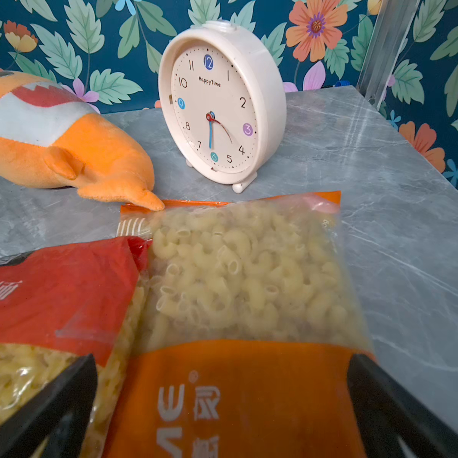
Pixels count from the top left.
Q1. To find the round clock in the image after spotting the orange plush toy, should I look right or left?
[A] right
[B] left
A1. A

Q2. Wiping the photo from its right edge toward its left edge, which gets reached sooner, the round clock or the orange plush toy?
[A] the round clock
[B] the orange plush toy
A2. A

